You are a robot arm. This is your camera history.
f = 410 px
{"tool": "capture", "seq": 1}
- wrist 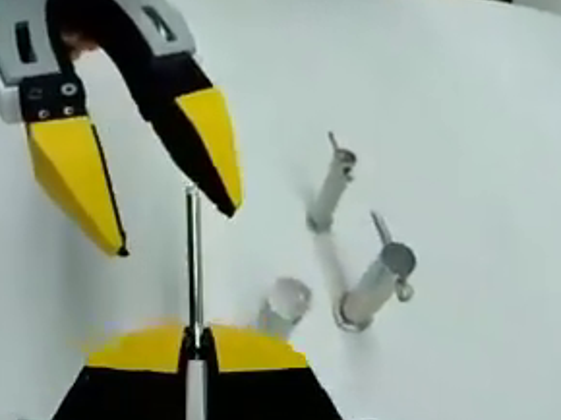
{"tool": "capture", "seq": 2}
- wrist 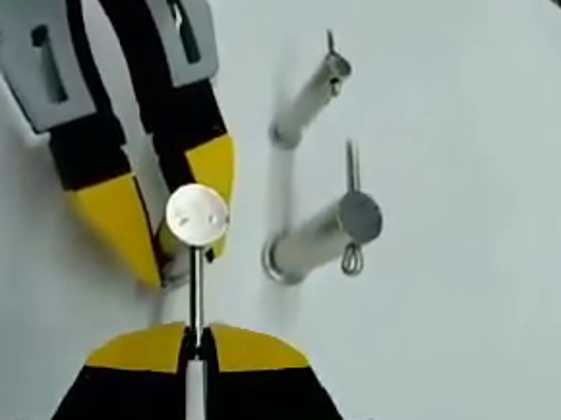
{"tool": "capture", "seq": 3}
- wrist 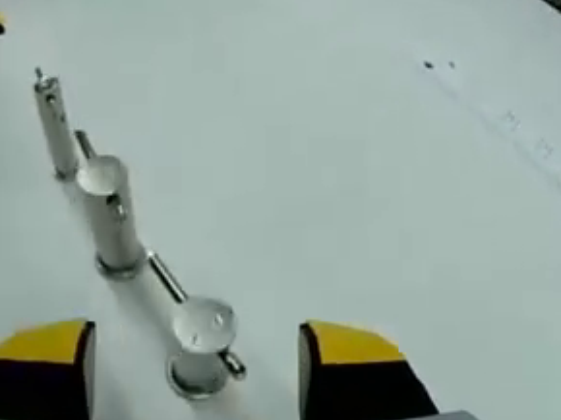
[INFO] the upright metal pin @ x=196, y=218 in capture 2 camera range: 11.7 cm
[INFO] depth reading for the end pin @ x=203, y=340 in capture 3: 11.6 cm
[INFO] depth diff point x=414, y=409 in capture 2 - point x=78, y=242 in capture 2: 4.0 cm
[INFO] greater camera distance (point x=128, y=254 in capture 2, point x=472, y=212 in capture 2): point x=472, y=212 in capture 2
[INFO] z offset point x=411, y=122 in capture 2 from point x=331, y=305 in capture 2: 6.9 cm
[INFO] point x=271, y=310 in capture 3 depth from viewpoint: 19.3 cm
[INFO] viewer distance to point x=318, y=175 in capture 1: 30.2 cm
